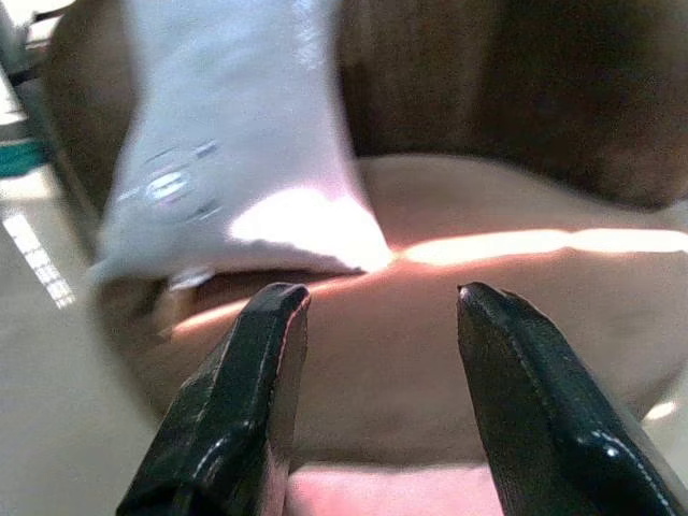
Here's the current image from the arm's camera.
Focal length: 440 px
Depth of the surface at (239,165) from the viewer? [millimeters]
396
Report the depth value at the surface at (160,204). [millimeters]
388
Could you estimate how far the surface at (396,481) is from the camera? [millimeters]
347
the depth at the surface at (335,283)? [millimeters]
434
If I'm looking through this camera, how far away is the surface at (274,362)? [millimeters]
67
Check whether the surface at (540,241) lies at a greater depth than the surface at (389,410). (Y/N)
Y
